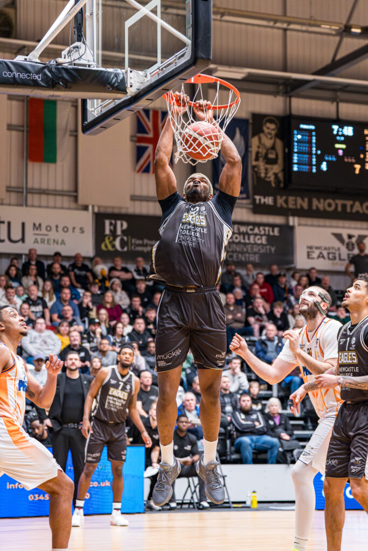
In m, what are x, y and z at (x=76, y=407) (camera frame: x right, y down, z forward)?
(-1.76, 2.16, 11.73)

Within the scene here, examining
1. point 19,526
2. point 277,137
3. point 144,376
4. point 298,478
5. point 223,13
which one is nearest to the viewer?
point 298,478

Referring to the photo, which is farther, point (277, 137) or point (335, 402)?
point (277, 137)

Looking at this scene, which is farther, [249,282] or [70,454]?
[249,282]

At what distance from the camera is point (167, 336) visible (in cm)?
602

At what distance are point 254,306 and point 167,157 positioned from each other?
41.8 feet

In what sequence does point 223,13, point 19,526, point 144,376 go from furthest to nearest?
point 223,13 > point 144,376 > point 19,526

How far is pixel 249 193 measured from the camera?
21.1 m

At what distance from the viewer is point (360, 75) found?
72.7 feet

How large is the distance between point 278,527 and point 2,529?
12.6ft

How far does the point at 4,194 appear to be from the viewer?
1856 cm

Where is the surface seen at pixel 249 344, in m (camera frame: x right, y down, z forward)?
(1.55, 1.62, 17.02)

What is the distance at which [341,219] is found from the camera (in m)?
22.2

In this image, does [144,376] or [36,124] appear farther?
[36,124]

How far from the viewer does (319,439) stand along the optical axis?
23.7 ft

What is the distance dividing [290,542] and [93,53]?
6.12 meters

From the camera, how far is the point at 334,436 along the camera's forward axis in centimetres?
668

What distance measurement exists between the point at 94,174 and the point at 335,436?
14.3 meters

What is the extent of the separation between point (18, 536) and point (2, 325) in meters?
3.80

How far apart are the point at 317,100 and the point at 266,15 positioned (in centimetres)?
502

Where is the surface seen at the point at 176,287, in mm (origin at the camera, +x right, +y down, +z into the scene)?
(-59, 97, 6047)

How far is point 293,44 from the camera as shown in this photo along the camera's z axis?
2167 centimetres

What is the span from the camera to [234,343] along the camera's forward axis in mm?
6633
